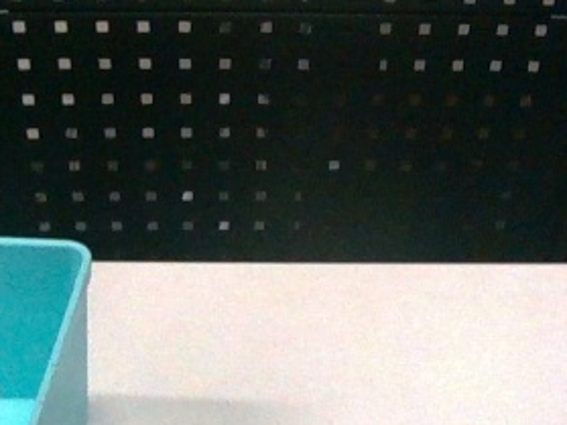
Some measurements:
(1) How far off is the surface at (x=399, y=139) from whoever took this picture?
Solution: 82.4 cm.
(2) What's the distance from my viewpoint to the surface at (x=551, y=224)?
Solution: 89.5 cm.
(3) Which one is less deep in the scene, the surface at (x=202, y=245) or the surface at (x=86, y=409)?
Solution: The surface at (x=86, y=409).
(4) What's the straight distance from the surface at (x=173, y=94) over to the surface at (x=202, y=245)?
Solution: 17.5 cm.
(5) What distance separates the surface at (x=275, y=70) from the camera?
Solution: 77.1 cm.
(6) Checking: how far is the surface at (x=271, y=55) from my camera right now?
Solution: 76.3 cm.
(7) How far would I have to move to get from the surface at (x=86, y=409) to the surface at (x=275, y=70) in a straight line?
Solution: 43.1 cm.
(8) How far apart, point to point, are the surface at (x=551, y=224) and the surface at (x=271, y=55)?
Solution: 36.5 cm.
